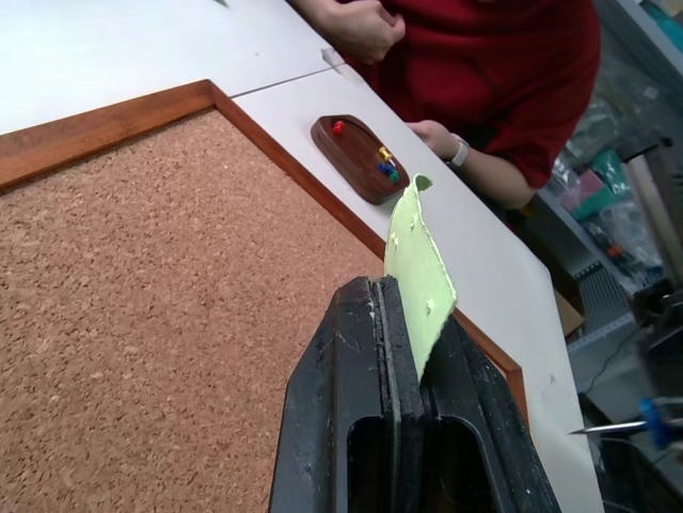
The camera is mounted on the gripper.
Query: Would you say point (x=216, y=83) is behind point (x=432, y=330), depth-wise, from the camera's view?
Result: Yes.
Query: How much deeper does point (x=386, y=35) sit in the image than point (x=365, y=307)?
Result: About 49.2 cm.
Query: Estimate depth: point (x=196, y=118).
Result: About 23.8 cm.
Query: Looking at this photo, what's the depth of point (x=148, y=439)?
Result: About 12.6 cm.
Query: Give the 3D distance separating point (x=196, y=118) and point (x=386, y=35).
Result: About 42.4 cm.
